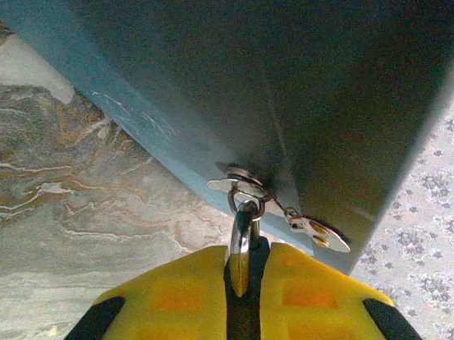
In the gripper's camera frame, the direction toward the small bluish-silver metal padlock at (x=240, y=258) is up.
